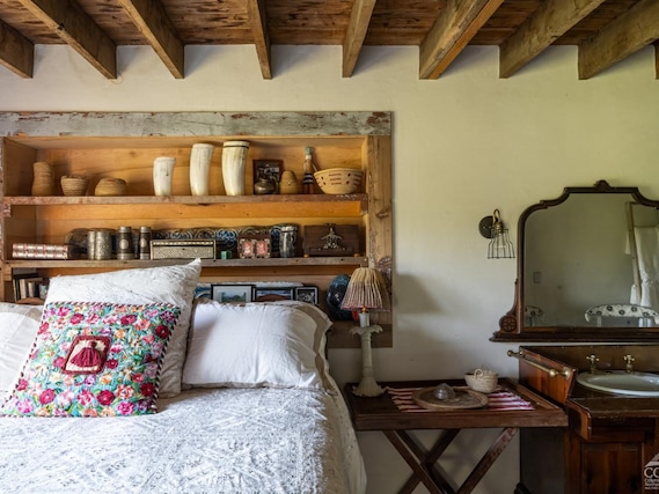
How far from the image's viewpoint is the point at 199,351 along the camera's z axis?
190 cm

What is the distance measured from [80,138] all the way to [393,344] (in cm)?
185

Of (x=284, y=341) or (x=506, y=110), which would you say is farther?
(x=506, y=110)

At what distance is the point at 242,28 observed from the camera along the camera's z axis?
2.25 m

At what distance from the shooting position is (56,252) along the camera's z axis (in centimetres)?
239

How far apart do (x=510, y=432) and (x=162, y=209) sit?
1.97 m

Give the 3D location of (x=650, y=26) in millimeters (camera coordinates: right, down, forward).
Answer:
(1301, -898, 2021)

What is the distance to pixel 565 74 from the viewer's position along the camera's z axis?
2495 mm

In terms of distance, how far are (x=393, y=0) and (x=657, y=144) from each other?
1.55 meters

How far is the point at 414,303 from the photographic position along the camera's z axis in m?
2.47

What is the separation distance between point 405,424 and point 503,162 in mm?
1363

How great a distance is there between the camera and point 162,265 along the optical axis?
240 centimetres

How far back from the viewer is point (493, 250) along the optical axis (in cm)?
249

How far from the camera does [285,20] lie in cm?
218

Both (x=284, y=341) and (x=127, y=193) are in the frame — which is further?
(x=127, y=193)

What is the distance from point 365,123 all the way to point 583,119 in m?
1.10

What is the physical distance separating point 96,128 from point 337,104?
3.88 ft

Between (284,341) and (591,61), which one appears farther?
(591,61)

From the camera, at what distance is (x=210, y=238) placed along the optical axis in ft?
8.04

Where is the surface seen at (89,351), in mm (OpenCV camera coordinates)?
(-806, 350, 1620)

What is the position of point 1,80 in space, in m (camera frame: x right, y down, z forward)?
(-1.61, -0.82, 2.36)
